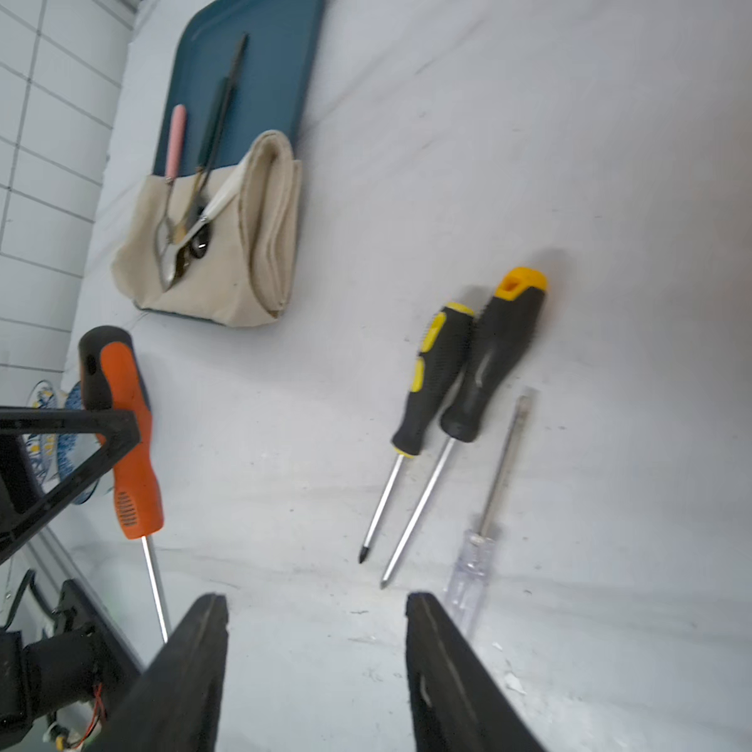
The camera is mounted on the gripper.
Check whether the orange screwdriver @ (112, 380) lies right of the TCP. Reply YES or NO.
NO
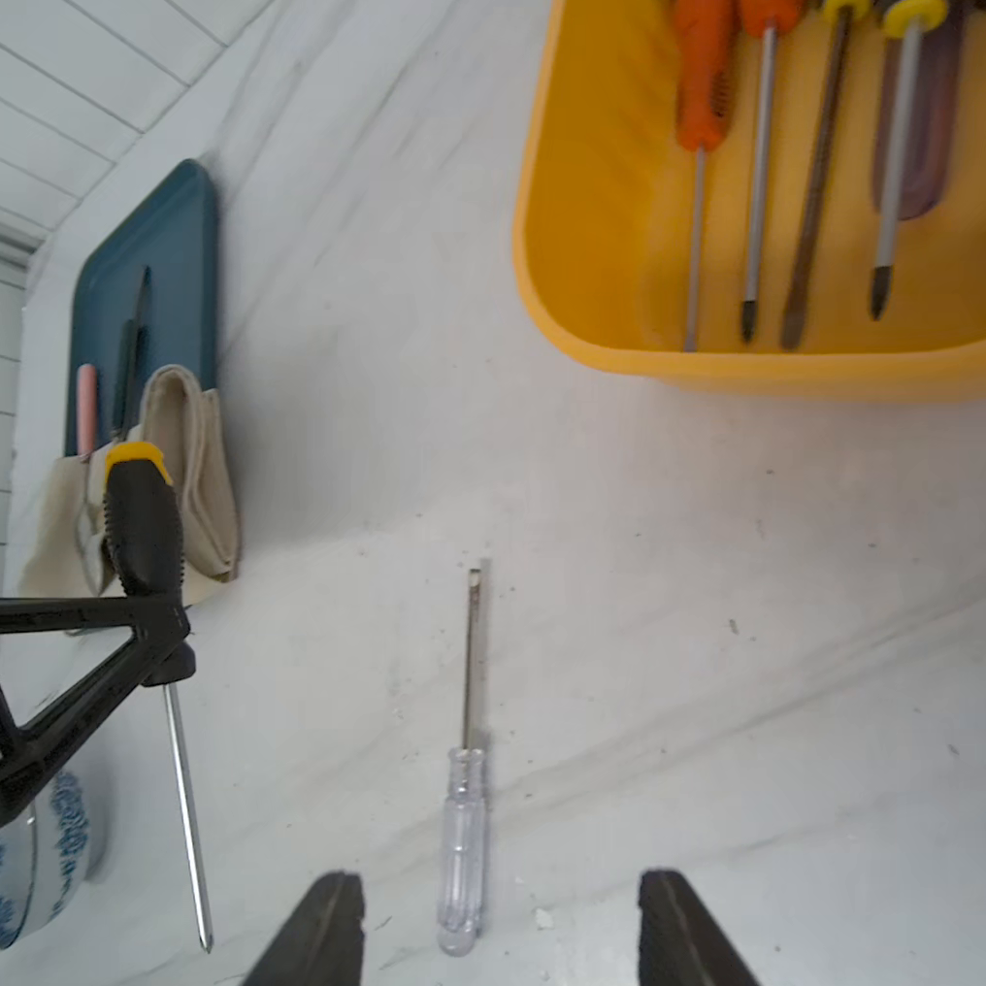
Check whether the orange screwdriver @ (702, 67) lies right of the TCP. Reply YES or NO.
YES
